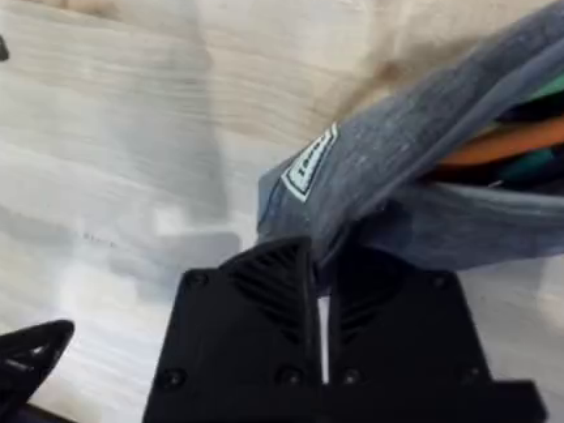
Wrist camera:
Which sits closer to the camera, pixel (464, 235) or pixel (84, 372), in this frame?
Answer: Pixel (464, 235).
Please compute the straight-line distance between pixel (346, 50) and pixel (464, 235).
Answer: Around 117 mm.
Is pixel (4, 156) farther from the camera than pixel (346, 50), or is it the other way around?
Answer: Pixel (4, 156).
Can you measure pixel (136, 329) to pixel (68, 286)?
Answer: Around 57 mm.
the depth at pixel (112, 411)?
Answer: Around 355 mm.
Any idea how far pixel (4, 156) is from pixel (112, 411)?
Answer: Around 194 mm.
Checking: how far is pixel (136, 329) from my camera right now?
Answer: Around 333 mm.
